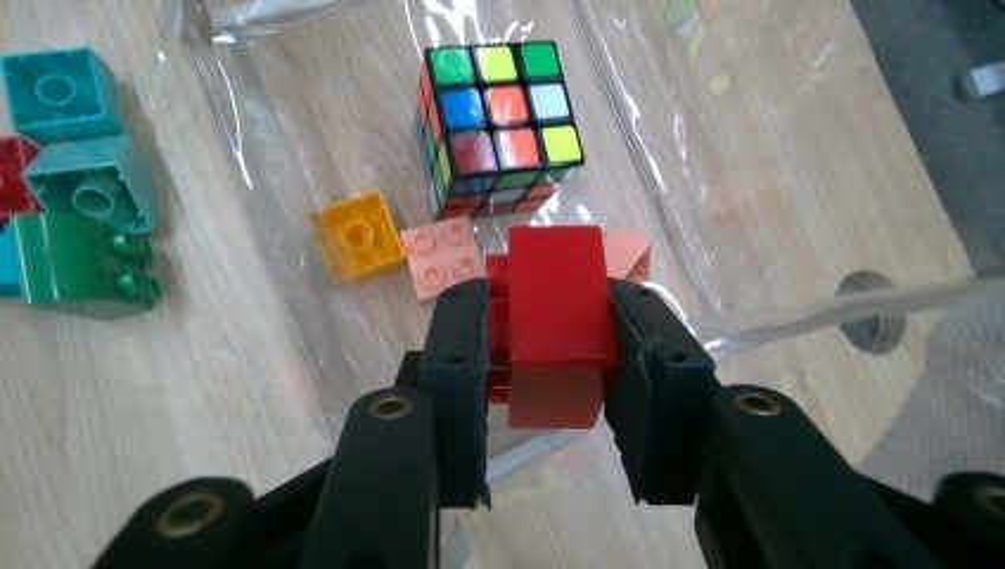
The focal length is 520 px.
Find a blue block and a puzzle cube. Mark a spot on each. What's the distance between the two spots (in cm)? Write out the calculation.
Blue block: pixel (60, 86), depth ≈ 20.4 cm
Puzzle cube: pixel (496, 122), depth ≈ 20.1 cm
Difference in the image plane ≈ 17.5 cm
Depth difference = 20.4 − 20.1 = 0.3 cm
Straight-line distance = √(difference in the image plane² + depth difference²) = √(17.5² + 0.3²) = 17.5 cm
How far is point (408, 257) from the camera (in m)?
0.225
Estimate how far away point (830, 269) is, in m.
0.296
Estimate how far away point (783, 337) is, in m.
0.275
